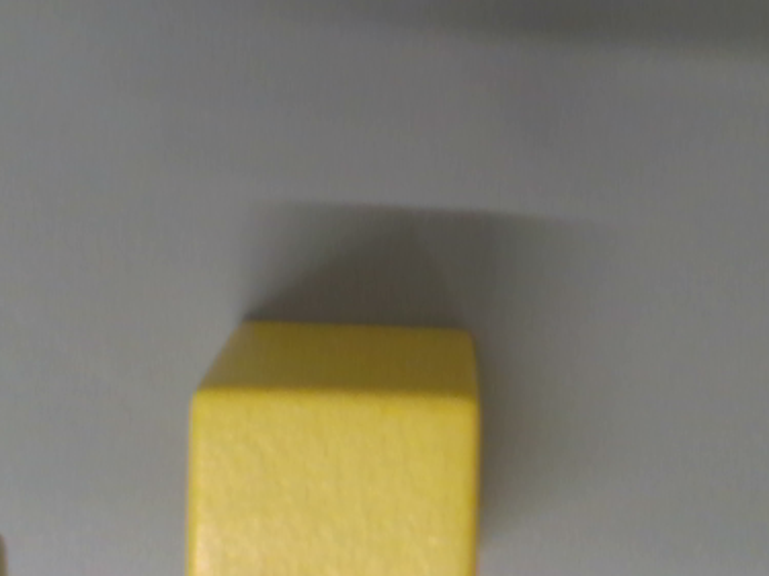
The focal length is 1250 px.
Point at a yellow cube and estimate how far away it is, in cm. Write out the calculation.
Pixel: (335, 433)
Edge pixels: (192, 450), (477, 459)
Size in pixels = √((477 − 192)² + (459 − 450)²) = 285 px
Real size ≈ 4.3 cm
Depth = focal length × real size / size in pixels = 1250 × 4.3 / 285 = 18.9 cm
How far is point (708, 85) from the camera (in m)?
0.224
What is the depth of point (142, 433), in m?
0.231
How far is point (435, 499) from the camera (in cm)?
18.8
